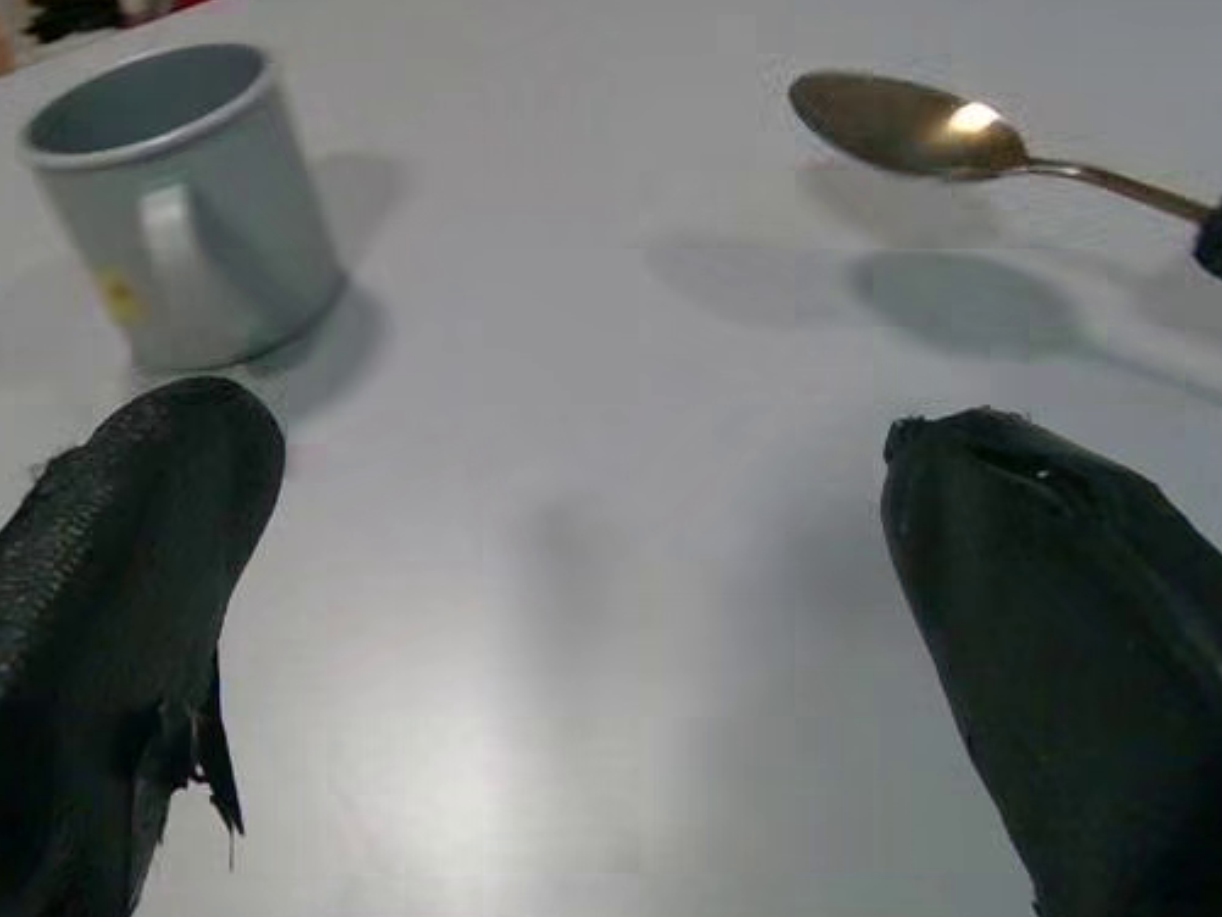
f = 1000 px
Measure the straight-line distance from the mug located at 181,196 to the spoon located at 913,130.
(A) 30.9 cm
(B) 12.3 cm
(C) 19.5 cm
C
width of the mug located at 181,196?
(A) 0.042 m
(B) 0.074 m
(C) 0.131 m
B
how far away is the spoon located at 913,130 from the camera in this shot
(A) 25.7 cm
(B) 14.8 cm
A
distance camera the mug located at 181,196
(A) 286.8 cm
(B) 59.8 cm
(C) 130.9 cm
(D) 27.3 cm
D
